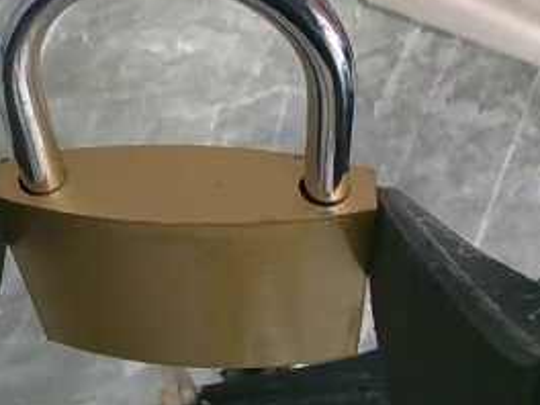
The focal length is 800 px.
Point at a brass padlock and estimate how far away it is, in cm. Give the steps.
Position in the image: (189, 256)
Endpoints: (12, 150), (348, 145)
Apparent size = sqrt((348 - 12)^2 + (150 - 145)^2) = 336 px
Actual size ≈ 5.4 cm
Distance = focal length * actual size / apparent size = 800 * 5.4 / 336 = 12.9 cm
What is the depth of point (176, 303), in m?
0.135
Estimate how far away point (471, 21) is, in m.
0.356
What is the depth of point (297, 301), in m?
0.137
